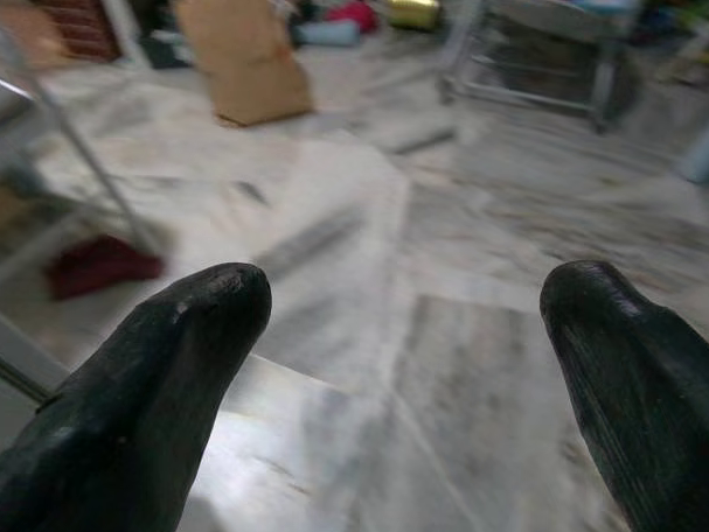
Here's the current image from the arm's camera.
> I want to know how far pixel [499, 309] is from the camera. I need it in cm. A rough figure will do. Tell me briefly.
Somewhere near 90cm.
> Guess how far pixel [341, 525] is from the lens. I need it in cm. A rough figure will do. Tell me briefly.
Pixel [341, 525] sits about 70cm away.
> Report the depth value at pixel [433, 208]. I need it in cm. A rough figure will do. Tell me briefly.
Its depth is about 107cm.
